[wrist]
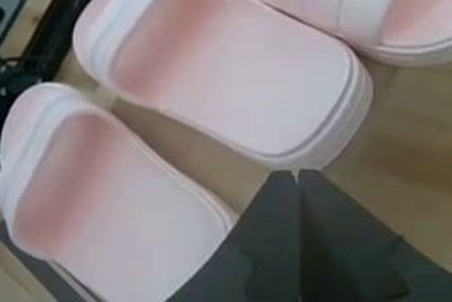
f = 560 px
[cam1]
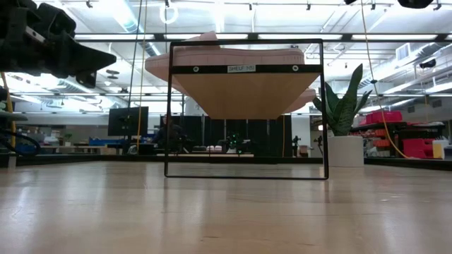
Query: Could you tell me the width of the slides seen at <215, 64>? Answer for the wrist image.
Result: Around 0.086 m.
